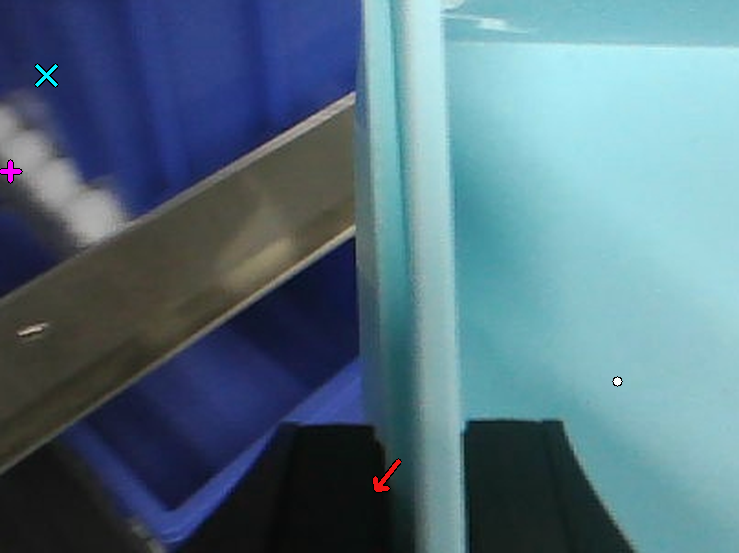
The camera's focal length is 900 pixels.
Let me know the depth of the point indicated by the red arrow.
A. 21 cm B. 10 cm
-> B
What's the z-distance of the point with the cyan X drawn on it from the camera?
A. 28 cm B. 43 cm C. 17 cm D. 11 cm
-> B
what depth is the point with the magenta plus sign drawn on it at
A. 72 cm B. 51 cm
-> B
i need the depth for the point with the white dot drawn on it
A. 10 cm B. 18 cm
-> B
